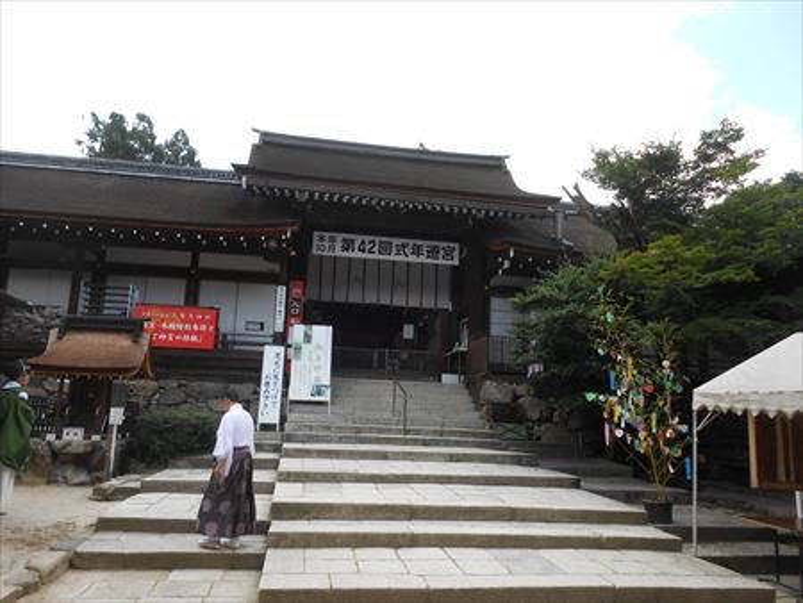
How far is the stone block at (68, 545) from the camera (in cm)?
577.7
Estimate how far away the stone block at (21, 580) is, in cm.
481.6
